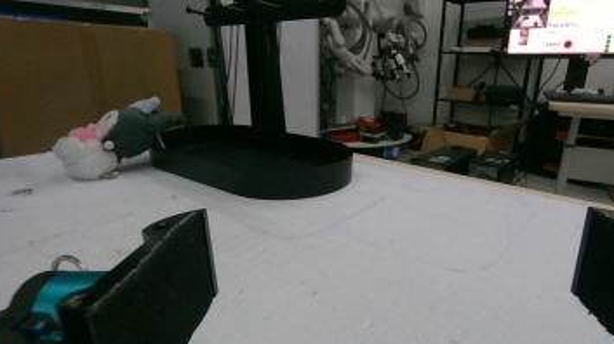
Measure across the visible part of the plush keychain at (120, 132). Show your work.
Real size ≈ 12.0 cm
Edge pixels: (66, 171), (157, 107)
Size in the image = √((157 - 66)² + (171 - 107)²) = 111 px
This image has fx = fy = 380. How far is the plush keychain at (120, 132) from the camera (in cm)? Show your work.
Depth = focal length · real size / size in the image = 380 · 12.0 / 111 = 41.1 cm
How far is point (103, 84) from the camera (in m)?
1.717
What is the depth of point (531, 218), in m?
0.343
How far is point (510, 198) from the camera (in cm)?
38.7
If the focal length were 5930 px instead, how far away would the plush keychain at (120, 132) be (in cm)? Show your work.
Depth = focal length · real size / size in the image = 5930 · 12.0 / 111 = 641.1 cm
